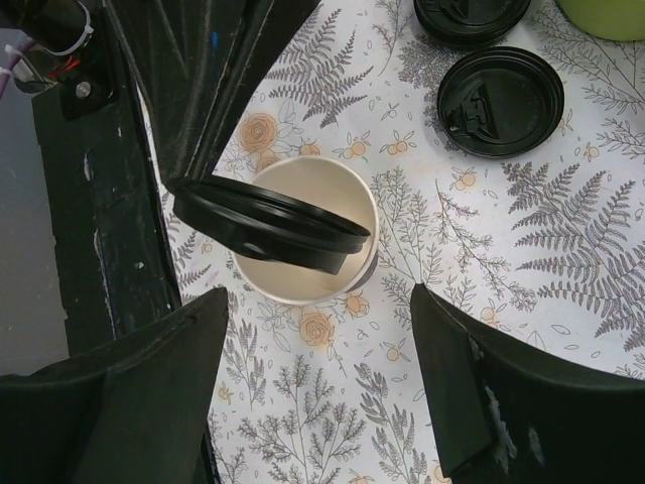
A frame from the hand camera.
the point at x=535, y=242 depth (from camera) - 11.5 inches.
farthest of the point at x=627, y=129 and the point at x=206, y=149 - The point at x=627, y=129.
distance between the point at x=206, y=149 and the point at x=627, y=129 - 12.3 inches.
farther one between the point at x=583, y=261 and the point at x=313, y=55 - The point at x=313, y=55.
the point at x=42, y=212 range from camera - 16.7 inches.
